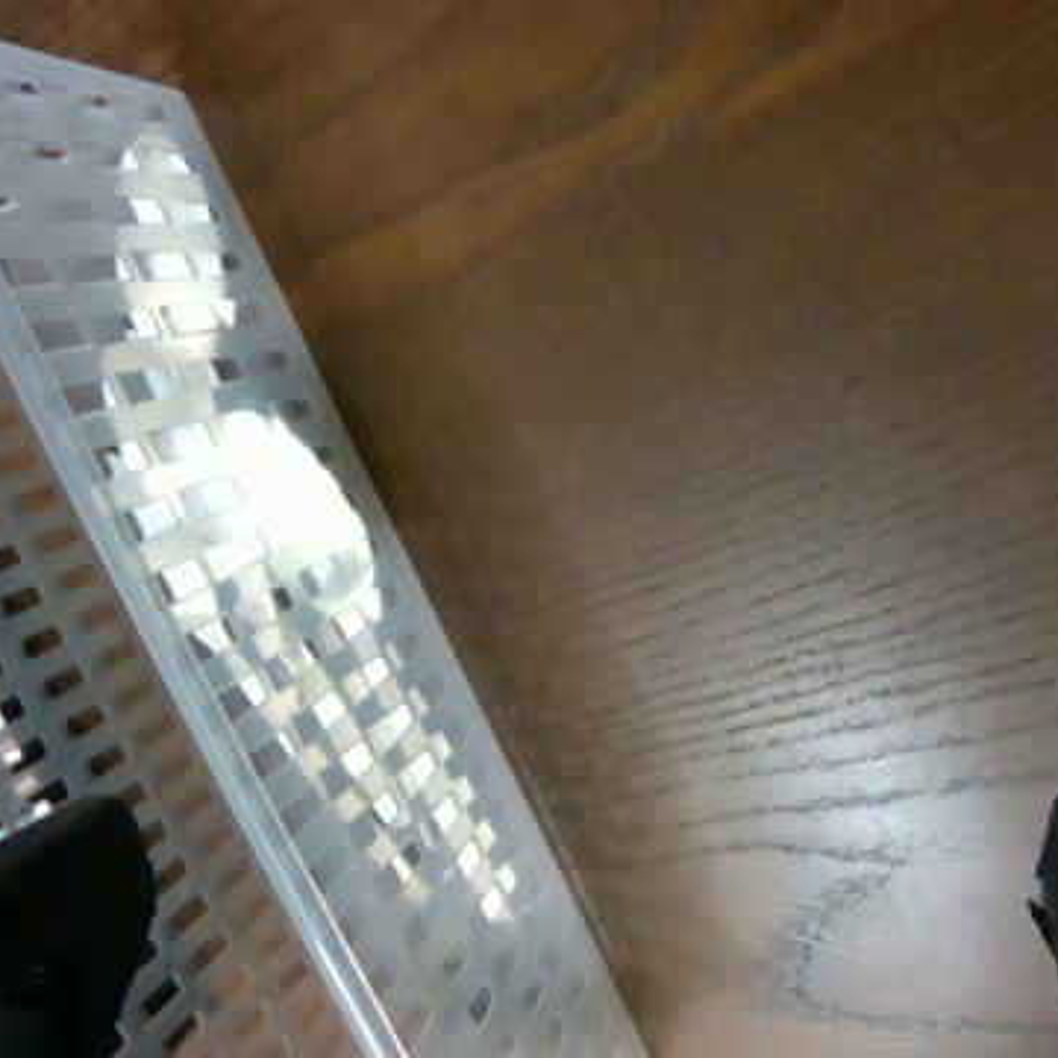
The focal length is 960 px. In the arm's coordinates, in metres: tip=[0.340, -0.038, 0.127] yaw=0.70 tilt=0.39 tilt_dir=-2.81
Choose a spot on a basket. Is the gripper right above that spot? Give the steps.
Basket: at (7, 495)
Spot straight below the gripper: (798, 514)
Gap right in the image: about -0.229 m
Gap up in the image: about -0.012 m
Image right, in the arm's axes = (cos(yaw), sin(yaw)) = (cos(0.70), sin(0.70)) = (0.765, 0.644)
Image up, in the arm's axes = (-sin(yaw), cos(yaw)) = (-0.644, 0.765)
Move = gap right * image right + gap up * image up = -0.229 * (0.765, 0.644) + (-0.012) * (-0.644, 0.765) = (-0.167, -0.157) m
Target = tip + move = (0.340, -0.038) + (-0.167, -0.157) = (0.173, -0.195) m
Length of the move = sqrt((-0.167)^2 + (-0.157)^2) = 0.229 m
Lined up (within 0.02 m)? 0.229 >= 0.02, so no
